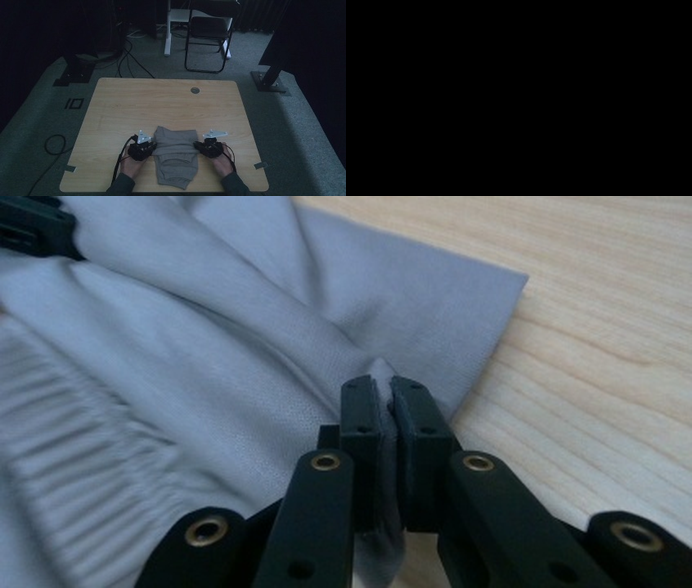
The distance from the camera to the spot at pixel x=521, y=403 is 5 in.
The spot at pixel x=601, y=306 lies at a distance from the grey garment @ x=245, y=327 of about 5 in.
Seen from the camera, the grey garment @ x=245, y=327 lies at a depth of 5 in.
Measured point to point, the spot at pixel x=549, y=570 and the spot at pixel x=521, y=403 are 3 in apart.
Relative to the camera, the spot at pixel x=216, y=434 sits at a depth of 4 in.
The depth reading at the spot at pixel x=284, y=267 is 6 in.
